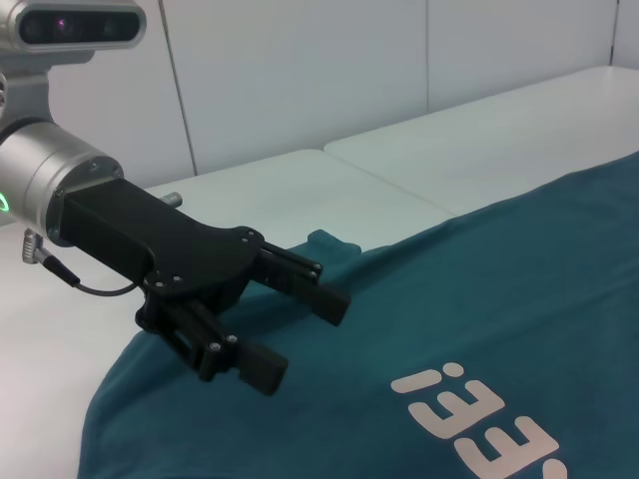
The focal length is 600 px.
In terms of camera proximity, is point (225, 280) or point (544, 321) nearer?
point (225, 280)

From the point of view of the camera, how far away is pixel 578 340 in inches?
16.59

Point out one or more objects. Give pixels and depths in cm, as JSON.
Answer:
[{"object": "shirt", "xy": [520, 298], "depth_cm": 47.5}]

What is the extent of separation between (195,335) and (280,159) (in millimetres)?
594

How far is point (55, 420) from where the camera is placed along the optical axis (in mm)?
403

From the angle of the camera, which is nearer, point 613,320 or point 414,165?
point 613,320

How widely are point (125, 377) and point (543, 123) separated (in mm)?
691

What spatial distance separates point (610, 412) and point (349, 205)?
0.379 m

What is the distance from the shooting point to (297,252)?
57.9 centimetres

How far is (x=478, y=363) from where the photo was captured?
41.0cm

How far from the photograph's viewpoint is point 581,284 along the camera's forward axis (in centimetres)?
48.4

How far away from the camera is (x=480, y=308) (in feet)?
1.534

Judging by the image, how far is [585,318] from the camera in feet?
1.455

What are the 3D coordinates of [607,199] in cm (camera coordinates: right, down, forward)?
(28.8, -4.5, 62.3)

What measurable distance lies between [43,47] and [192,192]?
46.1 centimetres

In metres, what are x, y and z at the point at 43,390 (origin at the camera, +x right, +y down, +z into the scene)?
(-0.200, 0.105, 0.434)

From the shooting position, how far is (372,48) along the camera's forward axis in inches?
35.42

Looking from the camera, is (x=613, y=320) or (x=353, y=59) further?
(x=353, y=59)
